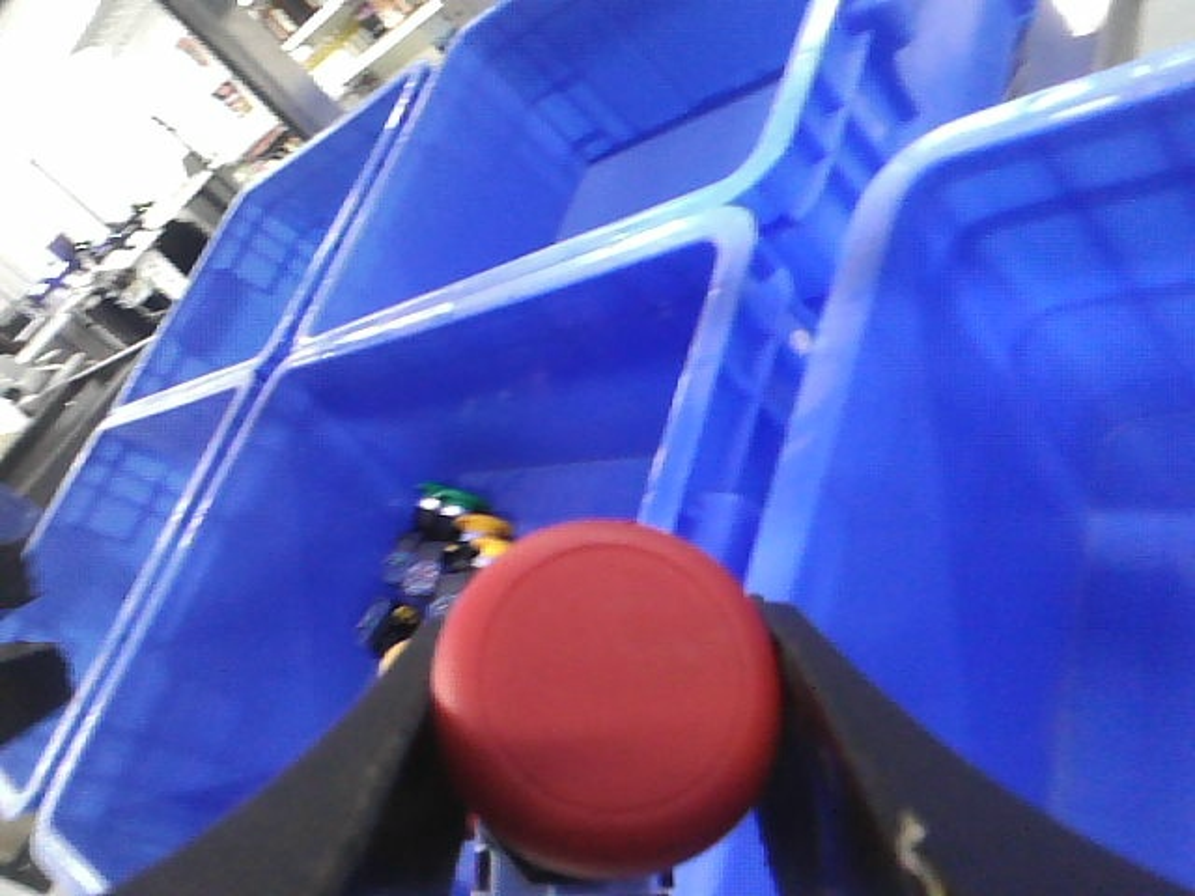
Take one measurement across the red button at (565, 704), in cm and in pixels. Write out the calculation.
True span ≈ 3.4 cm
Endpoints: (437, 723), (777, 674)
Apparent span = √((777 - 437)² + (723 - 674)²) = 344 px
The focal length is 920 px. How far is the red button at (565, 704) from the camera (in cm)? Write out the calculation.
Distance from the camera = focal length · true span / apparent span = 920 · 3.4 / 344 = 9.1 cm
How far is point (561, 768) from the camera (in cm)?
8.7
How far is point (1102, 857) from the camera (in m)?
0.064
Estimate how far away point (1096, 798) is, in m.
0.309
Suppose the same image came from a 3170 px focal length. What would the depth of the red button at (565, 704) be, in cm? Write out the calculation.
Distance from the camera = focal length · true span / apparent span = 3170 · 3.4 / 344 = 31.3 cm
